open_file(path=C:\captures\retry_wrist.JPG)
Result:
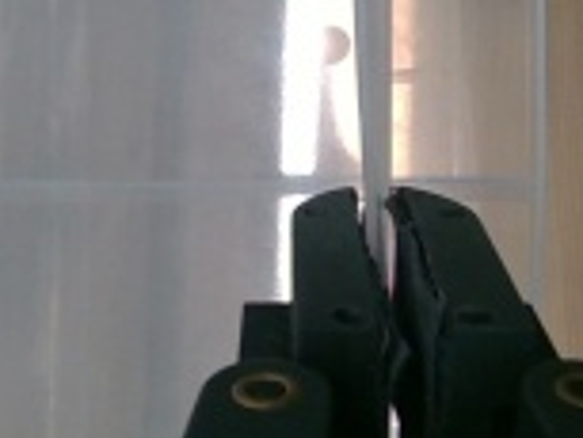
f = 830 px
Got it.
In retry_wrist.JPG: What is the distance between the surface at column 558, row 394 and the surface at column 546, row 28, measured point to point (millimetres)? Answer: Approx. 217 mm
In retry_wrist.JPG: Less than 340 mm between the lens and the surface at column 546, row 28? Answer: Yes
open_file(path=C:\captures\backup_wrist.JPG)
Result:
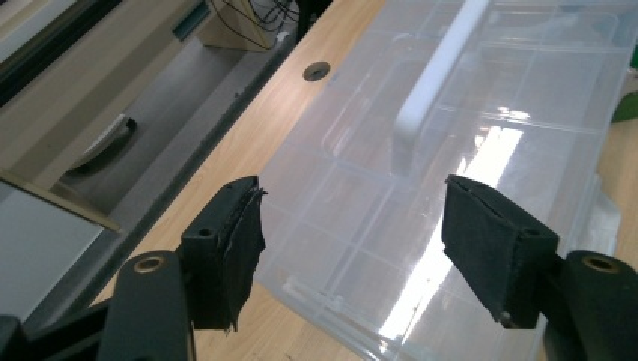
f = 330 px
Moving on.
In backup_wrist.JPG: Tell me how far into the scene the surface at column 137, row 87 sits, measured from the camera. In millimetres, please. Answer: Approx. 1308 mm
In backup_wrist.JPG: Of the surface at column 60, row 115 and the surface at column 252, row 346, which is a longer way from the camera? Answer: The surface at column 60, row 115
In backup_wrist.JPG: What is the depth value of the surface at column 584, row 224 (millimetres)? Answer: Approx. 245 mm
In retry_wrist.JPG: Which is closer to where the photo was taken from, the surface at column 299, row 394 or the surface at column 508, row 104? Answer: The surface at column 299, row 394
